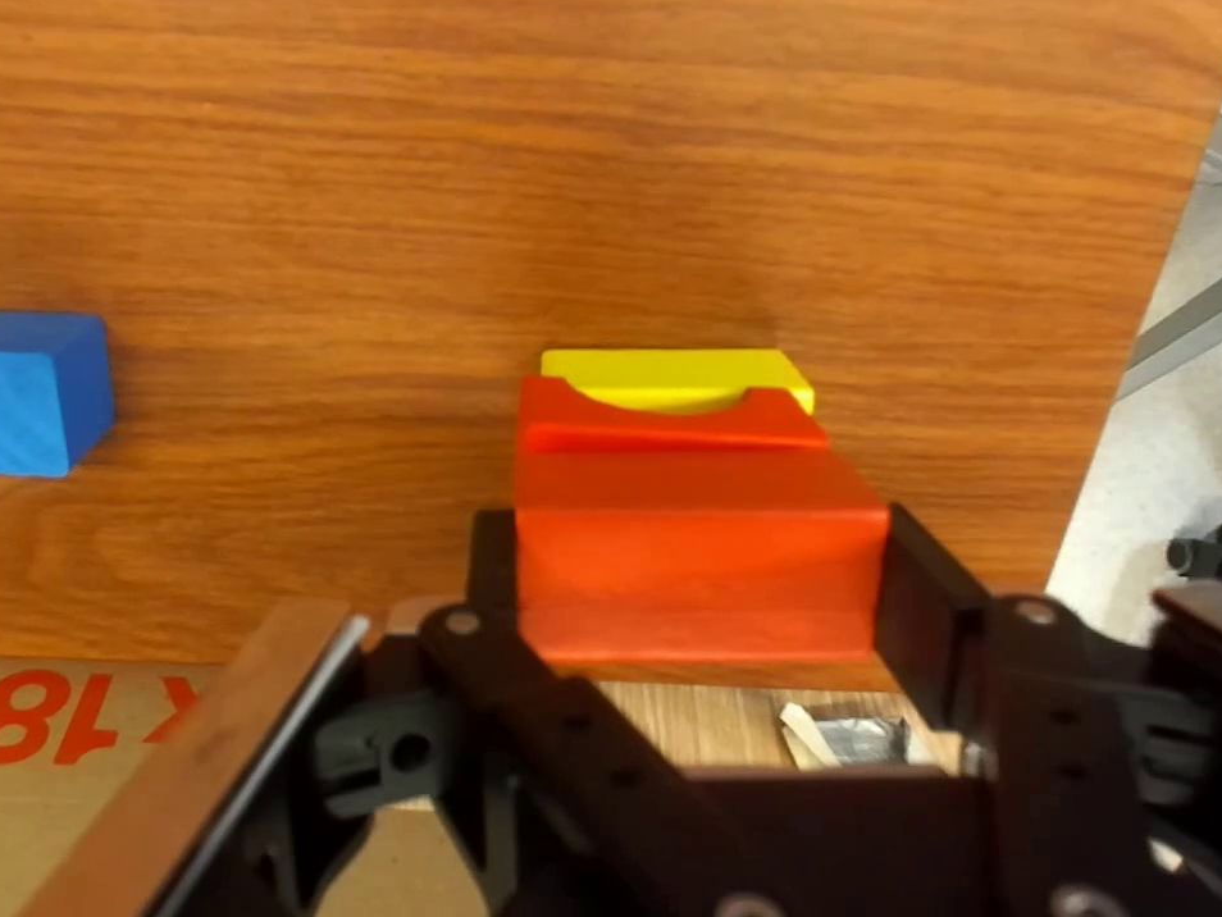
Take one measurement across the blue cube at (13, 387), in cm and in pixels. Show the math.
Actual size ≈ 3.9 cm
Edge pixels: (13, 311), (13, 477)
Size in pixels = 477 - 311 = 166 px
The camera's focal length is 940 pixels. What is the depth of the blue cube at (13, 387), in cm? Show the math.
Depth = focal length * actual size / size in pixels = 940 * 3.9 / 166 = 22.1 cm
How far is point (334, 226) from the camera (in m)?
0.22
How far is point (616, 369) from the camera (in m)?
0.23
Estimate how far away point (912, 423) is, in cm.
24.9
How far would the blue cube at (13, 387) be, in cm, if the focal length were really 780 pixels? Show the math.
Depth = focal length * actual size / size in pixels = 780 * 3.9 / 166 = 18.3 cm
